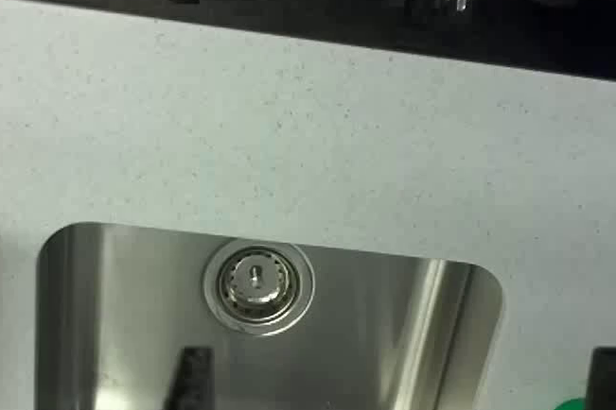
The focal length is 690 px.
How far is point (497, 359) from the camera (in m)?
0.595
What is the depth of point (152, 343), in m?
0.750
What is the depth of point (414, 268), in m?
0.715
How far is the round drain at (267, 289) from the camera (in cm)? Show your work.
Real size ≈ 11.6 cm
Endpoints: (204, 284), (312, 293)
Size in pixels = √((312 − 204)² + (293 − 284)²) = 108 px
Depth = focal length × real size / size in pixels = 690 × 11.6 / 108 = 74.1 cm
